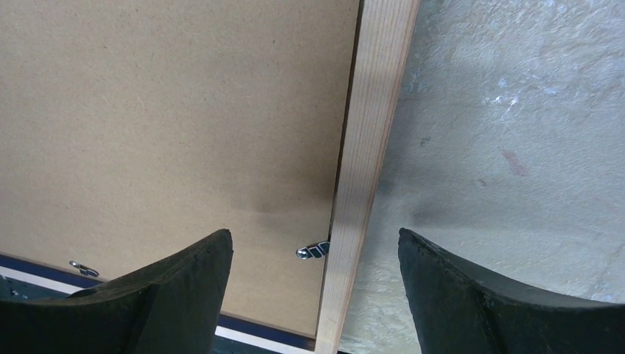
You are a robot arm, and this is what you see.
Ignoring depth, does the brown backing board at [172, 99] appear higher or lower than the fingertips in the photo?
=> Higher.
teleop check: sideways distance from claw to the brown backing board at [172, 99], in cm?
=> left: 6.3
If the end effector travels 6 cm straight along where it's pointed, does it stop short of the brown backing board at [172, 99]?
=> No.
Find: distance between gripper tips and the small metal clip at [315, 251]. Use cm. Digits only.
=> 3.1
